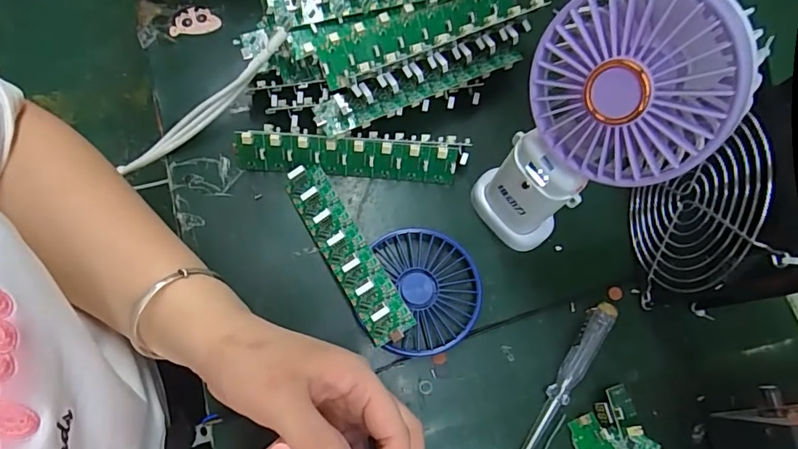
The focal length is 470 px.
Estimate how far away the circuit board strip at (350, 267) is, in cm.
32.8
